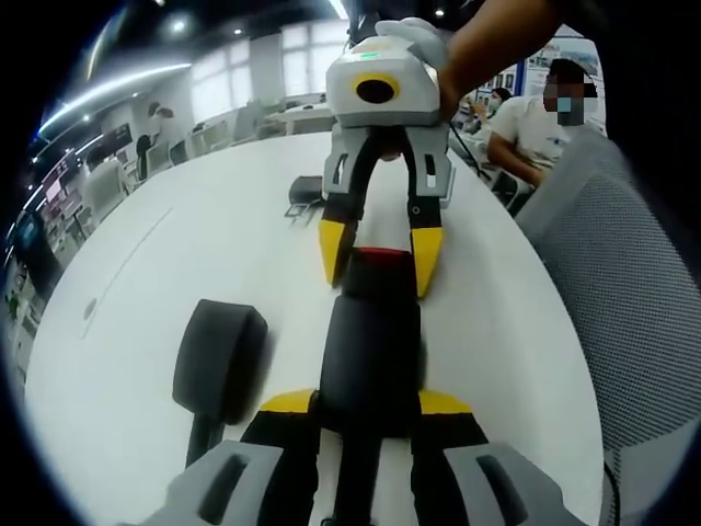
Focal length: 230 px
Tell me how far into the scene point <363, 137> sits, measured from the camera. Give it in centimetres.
Roughly 16.4 centimetres.
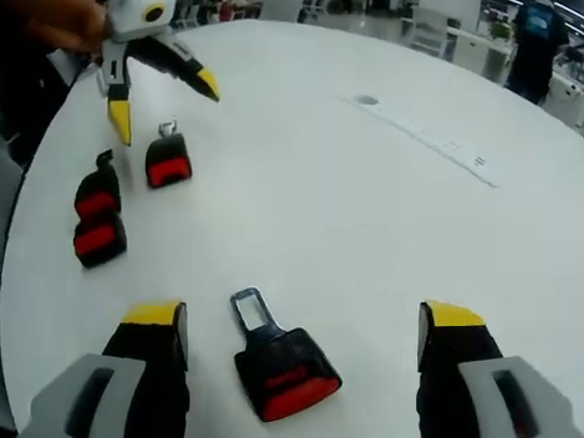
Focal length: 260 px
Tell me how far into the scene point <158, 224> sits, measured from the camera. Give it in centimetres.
Roughly 24.3 centimetres.
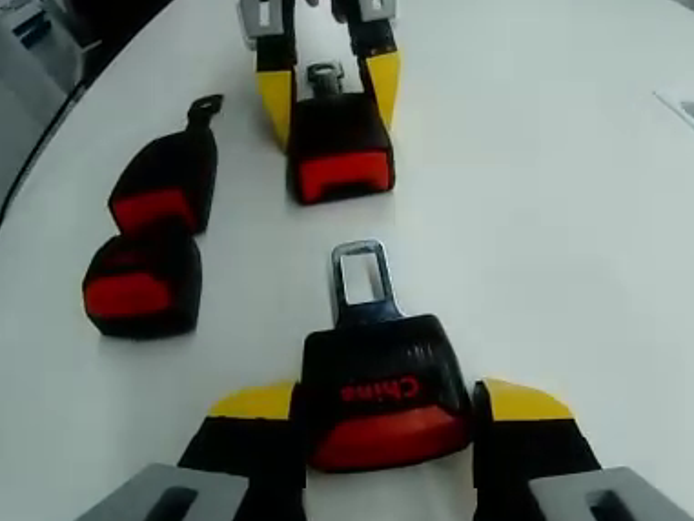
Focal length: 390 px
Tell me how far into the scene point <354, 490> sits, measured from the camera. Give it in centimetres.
Roughly 11.4 centimetres.
